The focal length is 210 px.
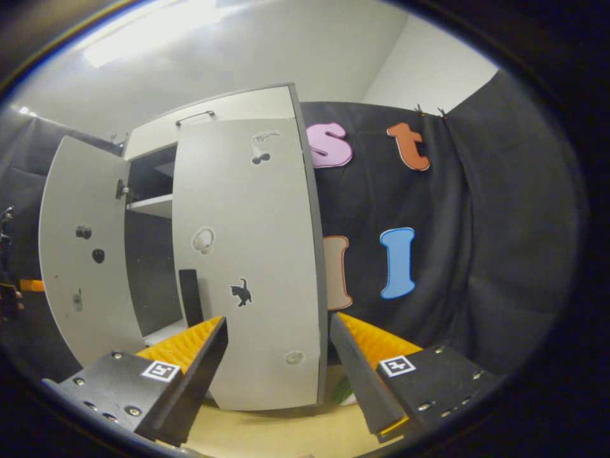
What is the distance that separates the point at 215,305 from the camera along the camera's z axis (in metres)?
0.320

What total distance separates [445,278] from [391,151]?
2.216ft

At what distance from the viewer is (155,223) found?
537 mm

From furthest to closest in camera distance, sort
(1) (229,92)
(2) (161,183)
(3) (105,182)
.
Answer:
(2) (161,183) > (1) (229,92) > (3) (105,182)

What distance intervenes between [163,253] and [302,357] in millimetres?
574

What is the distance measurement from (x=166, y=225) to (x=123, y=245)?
24.0 centimetres

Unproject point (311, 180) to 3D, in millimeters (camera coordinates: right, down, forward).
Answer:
(14, -102, 371)

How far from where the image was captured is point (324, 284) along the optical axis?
34.2 cm

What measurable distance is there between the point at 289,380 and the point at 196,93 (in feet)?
7.191

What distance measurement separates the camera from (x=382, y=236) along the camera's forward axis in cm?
75.9

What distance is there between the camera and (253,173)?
354 mm

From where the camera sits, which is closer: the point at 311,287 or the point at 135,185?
the point at 311,287

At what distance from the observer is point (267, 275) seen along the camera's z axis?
13.15 inches

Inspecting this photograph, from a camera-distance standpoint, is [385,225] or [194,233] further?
[385,225]

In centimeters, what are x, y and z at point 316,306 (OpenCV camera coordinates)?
(2.4, 15.4, 33.3)

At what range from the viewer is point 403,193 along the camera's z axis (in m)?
0.765

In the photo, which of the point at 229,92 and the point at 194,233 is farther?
the point at 229,92

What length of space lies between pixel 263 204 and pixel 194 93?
1.836 meters

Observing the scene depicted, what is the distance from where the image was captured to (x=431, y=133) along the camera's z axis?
77.9 cm

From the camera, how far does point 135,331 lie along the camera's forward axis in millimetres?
335

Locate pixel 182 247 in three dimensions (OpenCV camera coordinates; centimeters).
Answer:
(-22.4, 3.8, 32.6)

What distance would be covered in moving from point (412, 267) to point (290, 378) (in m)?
0.671

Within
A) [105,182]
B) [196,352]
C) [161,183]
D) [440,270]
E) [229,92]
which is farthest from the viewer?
[440,270]
